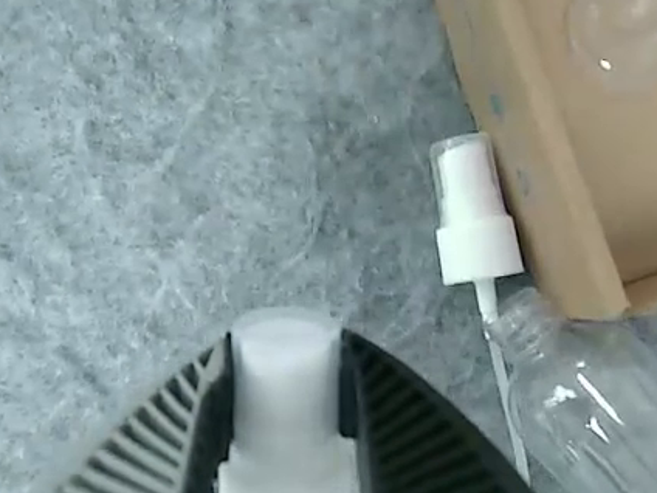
If I'm looking through this camera, how far away is the spot at (536,5)? Reply in plain English.
The camera sees the spot at (536,5) at a depth of 22.7 cm.
What's the depth to the spot at (552,416)? Reply in plain English.
Seen from the camera, the spot at (552,416) lies at a depth of 20.6 cm.
Quick one: depth of the spot at (50,47)? Reply in plain English.
Measured from the camera, the spot at (50,47) is 23.2 cm away.
